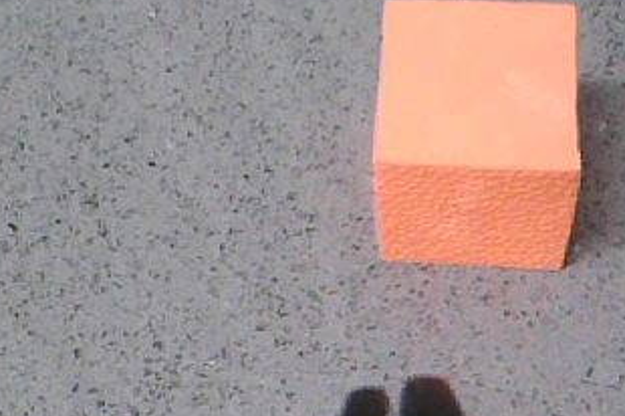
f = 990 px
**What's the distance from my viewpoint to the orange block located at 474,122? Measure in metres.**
0.280 m

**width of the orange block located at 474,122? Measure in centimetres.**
5.6 cm

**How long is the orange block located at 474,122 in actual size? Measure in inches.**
3.2 in

